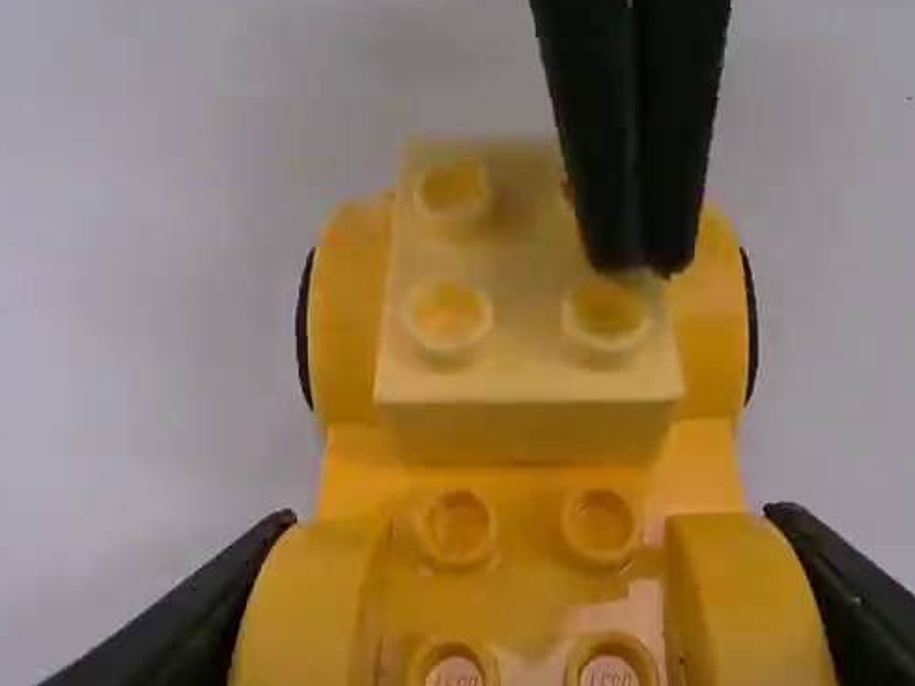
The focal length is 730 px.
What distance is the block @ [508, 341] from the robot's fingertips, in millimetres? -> around 34 millimetres
